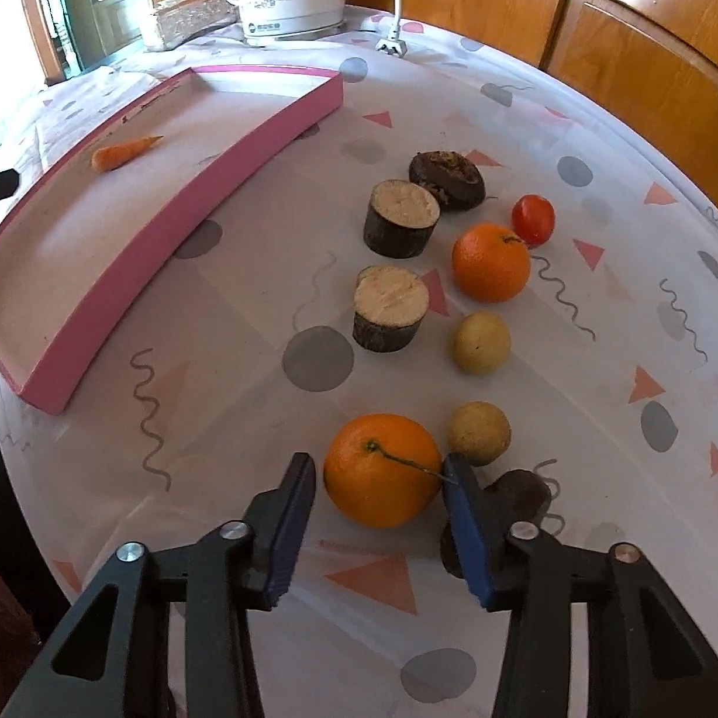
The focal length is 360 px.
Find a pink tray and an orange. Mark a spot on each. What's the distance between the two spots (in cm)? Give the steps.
Pink tray: pixel (198, 204), depth: about 16.2 cm
Orange: pixel (382, 470), depth: about 10.7 cm
Difference in the image plane: about 15.4 cm
Depth difference = 16.2 - 10.7 = 5.5 cm
Straight-line distance = sqrt(difference in the image plane^2 + depth difference^2) = sqrt(15.4^2 + 5.5^2) = 16.4 cm
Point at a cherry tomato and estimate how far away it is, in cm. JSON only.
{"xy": [532, 220], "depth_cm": 18.1}
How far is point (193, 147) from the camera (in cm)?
20.7
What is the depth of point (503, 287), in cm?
15.7
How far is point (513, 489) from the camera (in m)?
0.109
